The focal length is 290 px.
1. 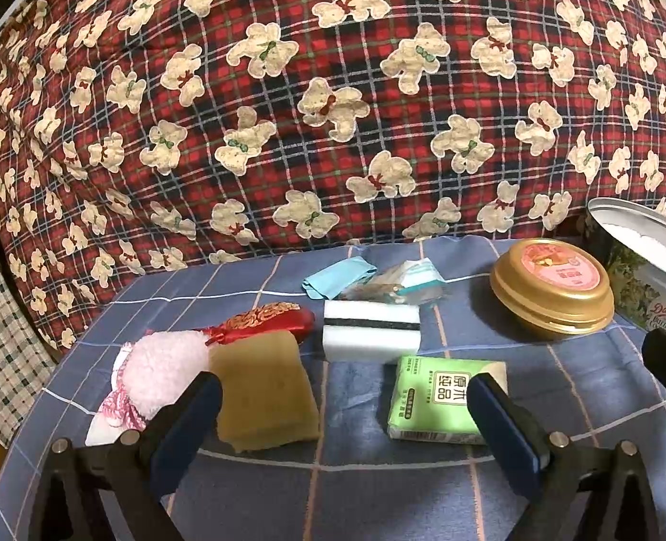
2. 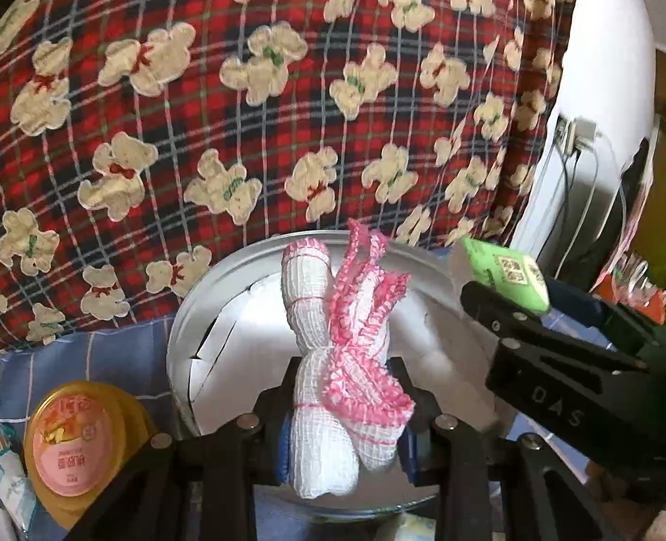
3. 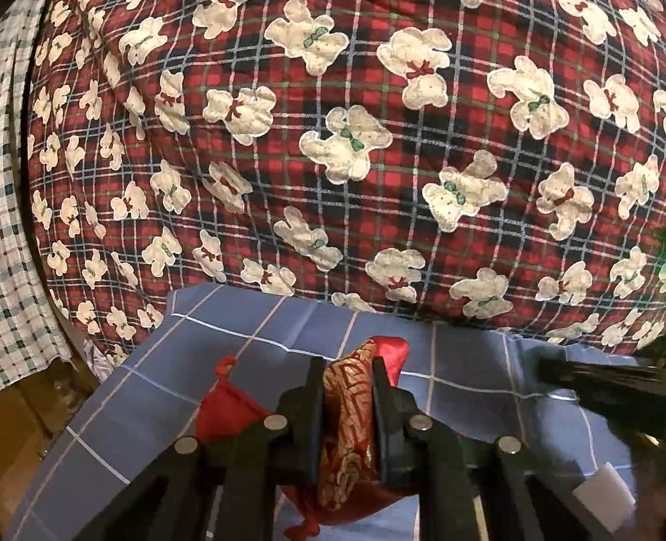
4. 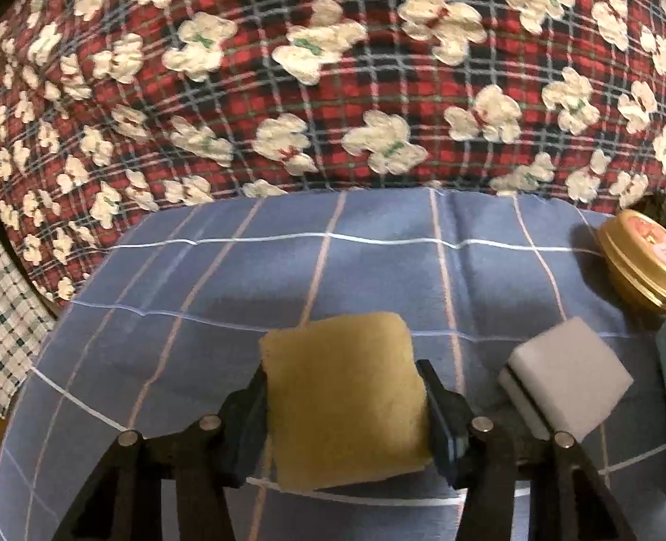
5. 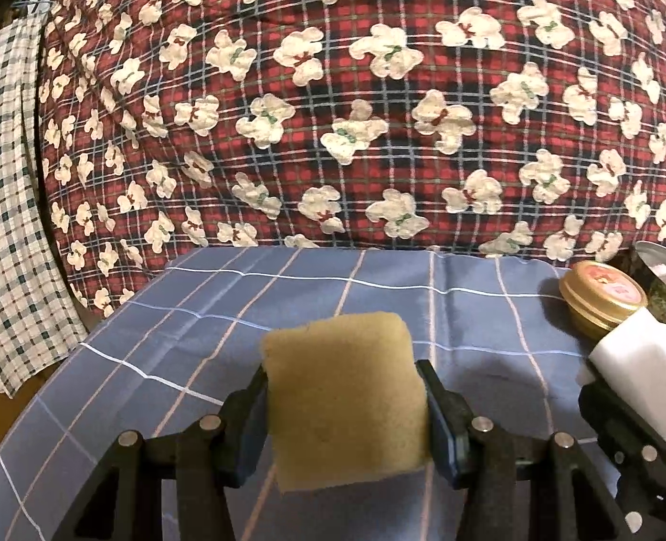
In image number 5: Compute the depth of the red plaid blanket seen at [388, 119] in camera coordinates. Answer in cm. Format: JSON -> {"value_cm": 29.7}
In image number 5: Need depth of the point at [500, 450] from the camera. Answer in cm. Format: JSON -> {"value_cm": 5.8}
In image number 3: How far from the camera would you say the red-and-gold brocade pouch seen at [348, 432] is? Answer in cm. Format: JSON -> {"value_cm": 8.6}
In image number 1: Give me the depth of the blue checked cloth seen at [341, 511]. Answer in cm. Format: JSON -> {"value_cm": 11.6}
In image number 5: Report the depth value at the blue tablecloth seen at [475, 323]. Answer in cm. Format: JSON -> {"value_cm": 24.6}
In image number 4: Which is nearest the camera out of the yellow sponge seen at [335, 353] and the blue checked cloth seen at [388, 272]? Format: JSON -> {"value": "yellow sponge"}
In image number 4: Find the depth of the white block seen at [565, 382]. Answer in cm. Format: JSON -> {"value_cm": 9.1}
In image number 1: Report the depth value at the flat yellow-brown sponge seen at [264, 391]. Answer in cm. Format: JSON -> {"value_cm": 15.0}
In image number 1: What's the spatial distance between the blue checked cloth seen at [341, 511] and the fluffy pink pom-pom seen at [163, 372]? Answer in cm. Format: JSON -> {"value_cm": 13.3}
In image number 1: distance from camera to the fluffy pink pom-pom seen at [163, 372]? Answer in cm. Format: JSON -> {"value_cm": 15.5}
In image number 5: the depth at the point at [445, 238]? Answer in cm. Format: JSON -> {"value_cm": 36.6}
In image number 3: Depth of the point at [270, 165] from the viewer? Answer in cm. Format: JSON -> {"value_cm": 25.6}
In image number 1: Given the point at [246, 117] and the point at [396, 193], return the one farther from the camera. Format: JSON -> {"value": "point at [396, 193]"}
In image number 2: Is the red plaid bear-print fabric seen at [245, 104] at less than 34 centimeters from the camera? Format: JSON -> {"value": true}
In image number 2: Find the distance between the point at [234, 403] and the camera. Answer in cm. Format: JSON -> {"value_cm": 19.6}
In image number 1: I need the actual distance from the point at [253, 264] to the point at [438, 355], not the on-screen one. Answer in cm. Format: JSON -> {"value_cm": 26.6}
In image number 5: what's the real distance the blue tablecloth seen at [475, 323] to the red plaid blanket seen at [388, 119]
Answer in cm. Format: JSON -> {"value_cm": 23.6}
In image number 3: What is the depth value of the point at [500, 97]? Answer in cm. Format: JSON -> {"value_cm": 17.7}
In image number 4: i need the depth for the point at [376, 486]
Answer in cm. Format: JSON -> {"value_cm": 10.2}
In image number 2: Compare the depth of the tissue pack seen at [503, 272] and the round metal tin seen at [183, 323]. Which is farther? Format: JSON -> {"value": "round metal tin"}
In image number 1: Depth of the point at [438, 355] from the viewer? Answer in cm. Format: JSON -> {"value_cm": 20.2}
